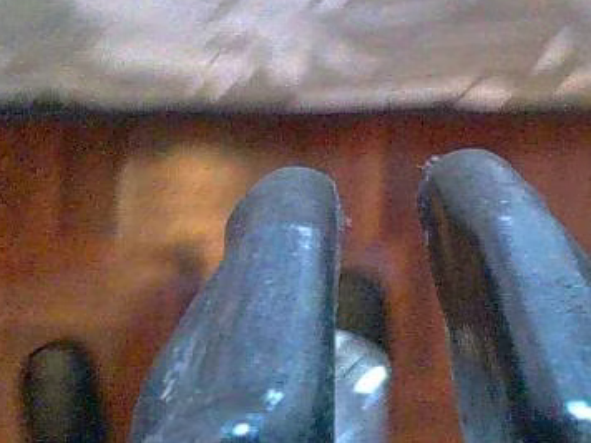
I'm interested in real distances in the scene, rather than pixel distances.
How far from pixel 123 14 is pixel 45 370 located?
1.432ft

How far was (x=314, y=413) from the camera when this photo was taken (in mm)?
61

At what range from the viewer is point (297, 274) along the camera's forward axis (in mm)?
69

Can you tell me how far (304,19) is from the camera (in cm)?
38.1

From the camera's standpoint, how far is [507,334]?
0.06 m

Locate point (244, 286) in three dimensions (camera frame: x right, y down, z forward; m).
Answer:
(-0.005, 0.006, 0.068)

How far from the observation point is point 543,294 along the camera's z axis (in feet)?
0.21

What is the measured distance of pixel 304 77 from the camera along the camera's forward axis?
466 mm

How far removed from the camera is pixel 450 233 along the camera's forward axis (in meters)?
0.09

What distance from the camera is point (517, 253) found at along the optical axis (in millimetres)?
67

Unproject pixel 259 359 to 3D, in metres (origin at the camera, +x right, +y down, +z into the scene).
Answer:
(-0.003, 0.012, 0.061)

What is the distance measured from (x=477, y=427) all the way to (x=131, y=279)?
27.31 inches

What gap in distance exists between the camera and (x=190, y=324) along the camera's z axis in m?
0.07

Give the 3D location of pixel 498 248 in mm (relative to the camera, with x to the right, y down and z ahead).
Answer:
(21, 3, 69)
